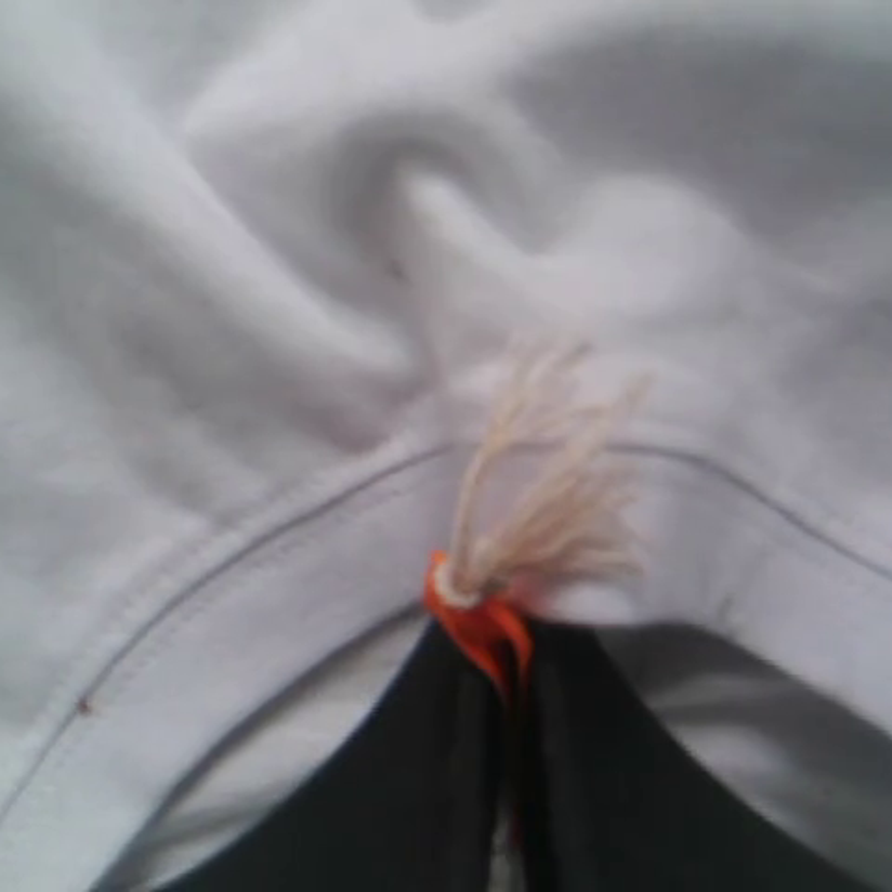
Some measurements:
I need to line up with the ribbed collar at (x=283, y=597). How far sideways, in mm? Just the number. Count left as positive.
29
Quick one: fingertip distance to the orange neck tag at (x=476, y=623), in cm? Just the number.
2.0
